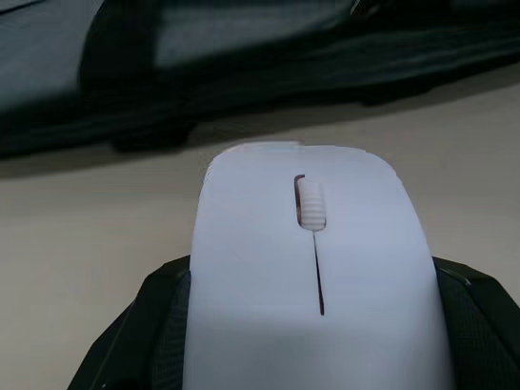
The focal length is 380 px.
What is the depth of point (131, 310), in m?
0.07
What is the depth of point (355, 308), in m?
0.07
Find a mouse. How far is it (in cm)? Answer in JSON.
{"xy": [317, 357], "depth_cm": 6.7}
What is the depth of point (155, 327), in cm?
6.2
